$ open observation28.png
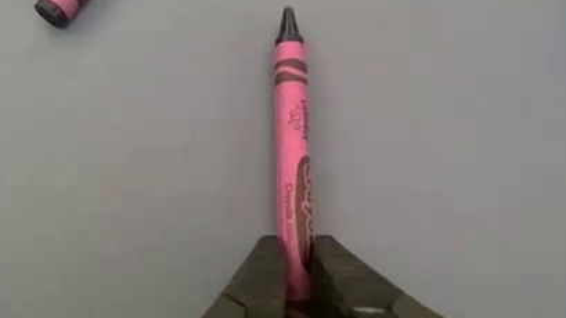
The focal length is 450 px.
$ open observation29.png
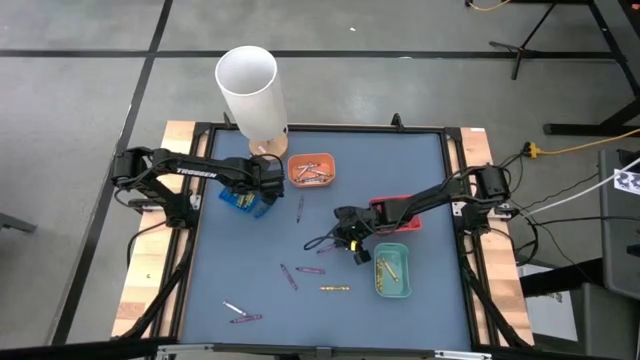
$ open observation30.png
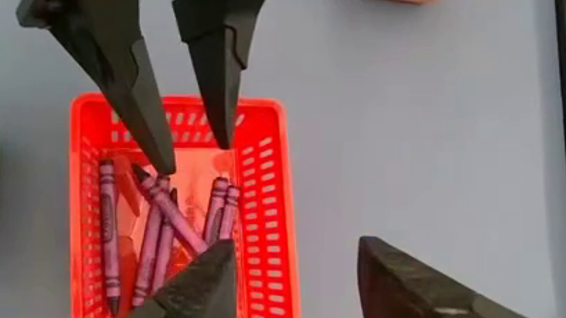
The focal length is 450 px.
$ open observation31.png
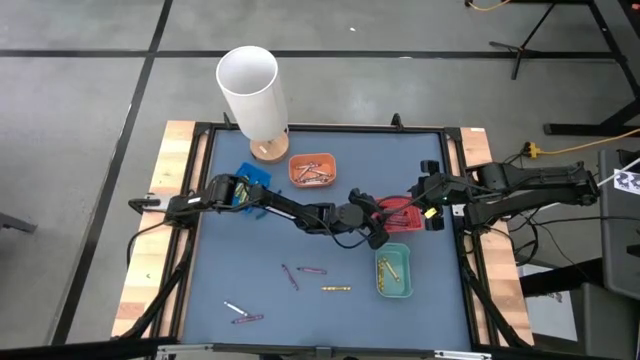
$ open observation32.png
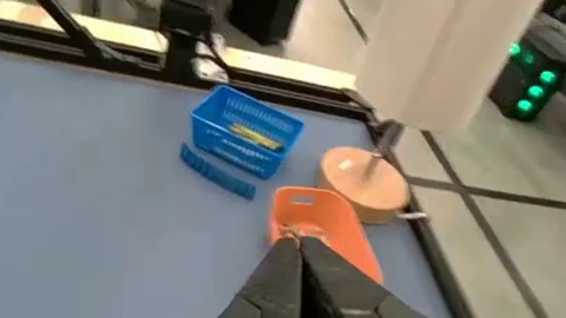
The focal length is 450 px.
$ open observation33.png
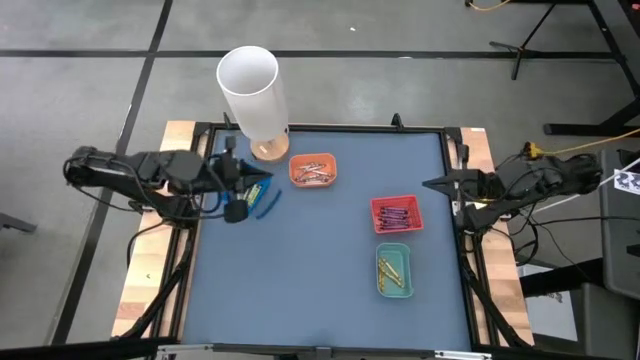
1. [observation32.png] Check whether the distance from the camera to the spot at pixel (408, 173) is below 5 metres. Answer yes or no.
yes
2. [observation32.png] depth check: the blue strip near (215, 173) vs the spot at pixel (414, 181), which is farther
the spot at pixel (414, 181)
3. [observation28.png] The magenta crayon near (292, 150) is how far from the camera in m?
0.111 metres
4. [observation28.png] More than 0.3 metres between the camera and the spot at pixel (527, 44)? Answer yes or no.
no
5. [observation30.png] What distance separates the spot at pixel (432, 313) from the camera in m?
0.071 metres
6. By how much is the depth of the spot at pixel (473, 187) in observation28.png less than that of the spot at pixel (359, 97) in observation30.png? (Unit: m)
0.225 metres
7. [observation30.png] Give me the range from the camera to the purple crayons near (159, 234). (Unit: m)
0.267 metres
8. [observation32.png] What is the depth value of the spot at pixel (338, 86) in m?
0.966 metres
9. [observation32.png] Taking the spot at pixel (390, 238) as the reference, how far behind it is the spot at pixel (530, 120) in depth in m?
2.921 metres
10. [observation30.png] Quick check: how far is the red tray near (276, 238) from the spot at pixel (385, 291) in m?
0.170 metres
